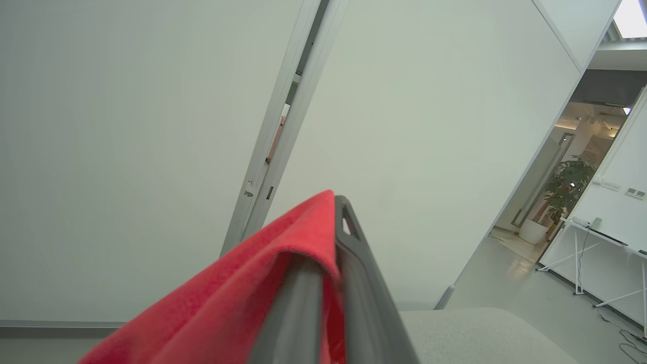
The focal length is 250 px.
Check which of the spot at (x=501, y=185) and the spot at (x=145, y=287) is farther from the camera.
spot at (x=501, y=185)
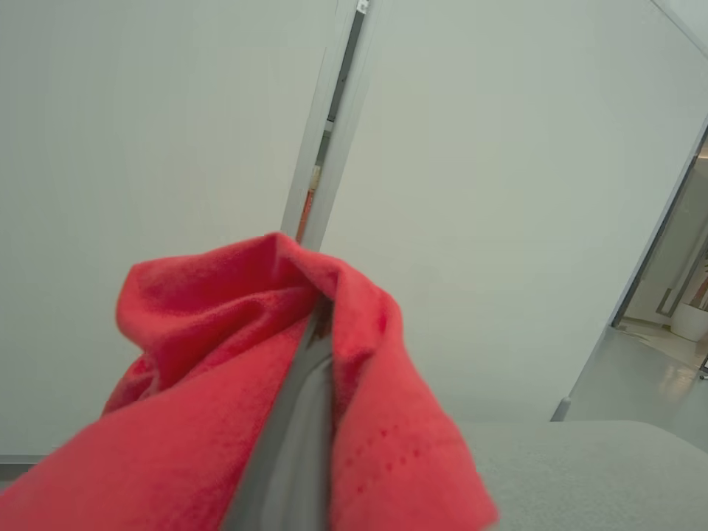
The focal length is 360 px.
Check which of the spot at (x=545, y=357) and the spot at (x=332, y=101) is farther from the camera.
spot at (x=545, y=357)
